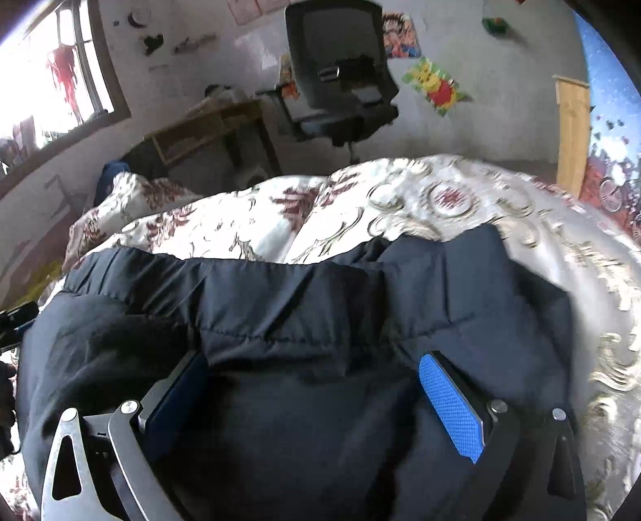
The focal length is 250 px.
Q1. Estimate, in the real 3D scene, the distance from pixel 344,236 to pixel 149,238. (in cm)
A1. 46.9 cm.

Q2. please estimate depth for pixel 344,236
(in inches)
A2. 9.0 in.

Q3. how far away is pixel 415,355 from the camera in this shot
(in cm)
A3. 10.8 cm.

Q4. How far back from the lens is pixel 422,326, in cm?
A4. 11.4 cm.

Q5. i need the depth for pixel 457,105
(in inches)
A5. 49.4 in.

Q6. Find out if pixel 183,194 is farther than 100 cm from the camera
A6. No.

